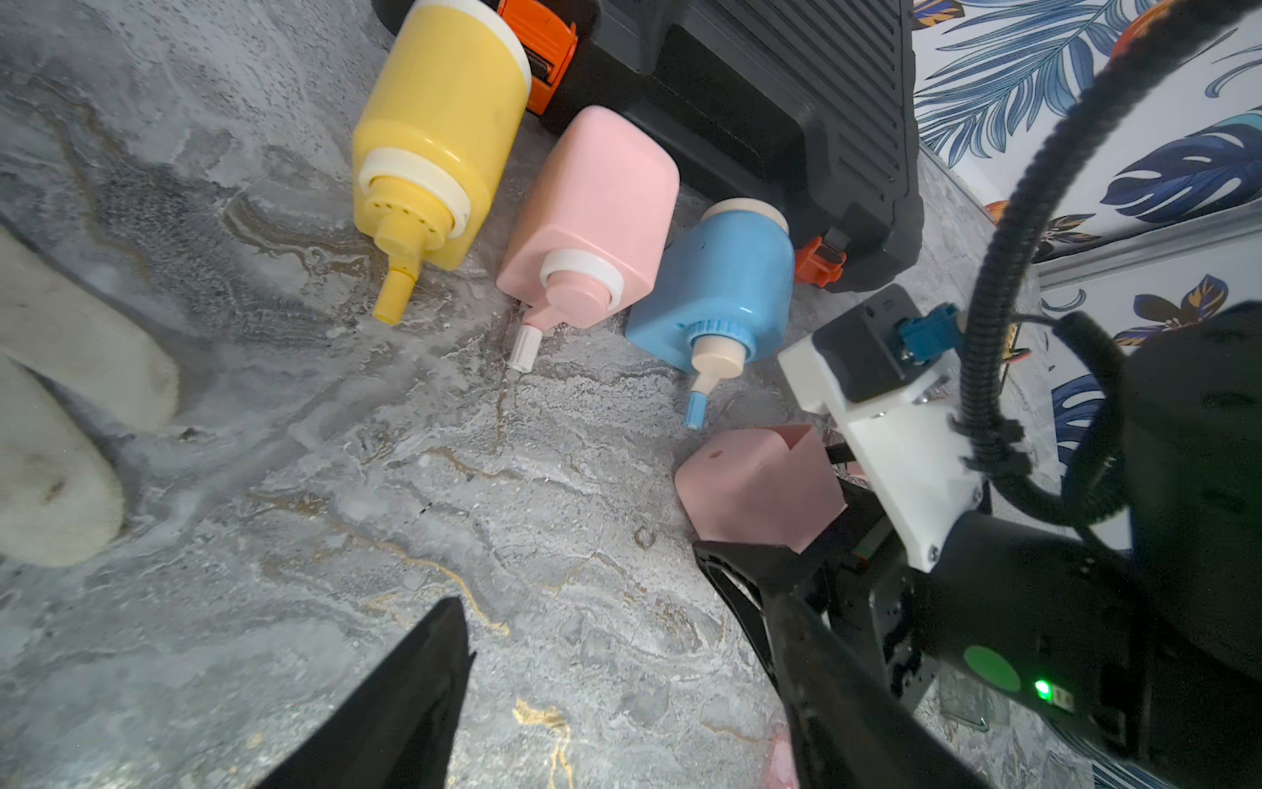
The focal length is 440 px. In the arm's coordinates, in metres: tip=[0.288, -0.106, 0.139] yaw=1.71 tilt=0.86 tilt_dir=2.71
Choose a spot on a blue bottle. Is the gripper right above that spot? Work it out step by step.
Blue bottle: at (718, 287)
Spot straight below the gripper: (471, 548)
Error right in the picture ≈ 0.085 m
Error up in the picture ≈ 0.110 m
Picture right, in the arm's axes = (cos(yaw), sin(yaw)) = (cos(1.71), sin(1.71)) = (-0.139, 0.990)
Picture up, in the arm's axes = (-sin(yaw), cos(yaw)) = (-0.990, -0.139)
Move = error right × picture right + error up × picture up = 0.085 × (-0.139, 0.990) + 0.110 × (-0.990, -0.139) = (-0.121, 0.069) m
New position = tip + move = (0.288, -0.106) + (-0.121, 0.069) = (0.167, -0.037) m
Distance to move = √((-0.121)² + 0.069²) = 0.139 m
Lined up (within 0.02 m)? 0.139 ≥ 0.02, so no
